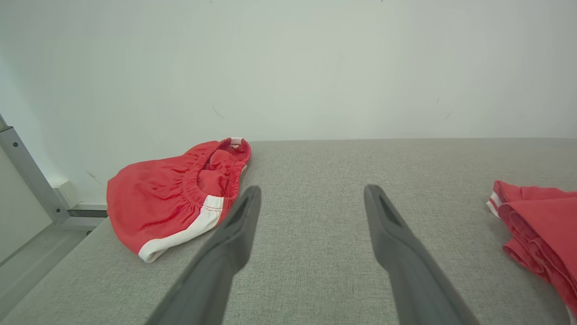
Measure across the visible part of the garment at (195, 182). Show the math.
Real size ≈ 21.7 cm
Opposite edges: (113, 228), (250, 152)
Size in pixels = √((250 - 113)² + (228 - 152)²) = 157 px
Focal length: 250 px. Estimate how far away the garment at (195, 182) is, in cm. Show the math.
Distance = focal length · real size / size in pixels = 250 · 21.7 / 157 = 34.6 cm
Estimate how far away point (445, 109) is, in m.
0.615
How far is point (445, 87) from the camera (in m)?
0.591
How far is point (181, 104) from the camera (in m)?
0.650
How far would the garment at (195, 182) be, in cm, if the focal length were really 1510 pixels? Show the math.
Distance = focal length · real size / size in pixels = 1510 · 21.7 / 157 = 208.7 cm
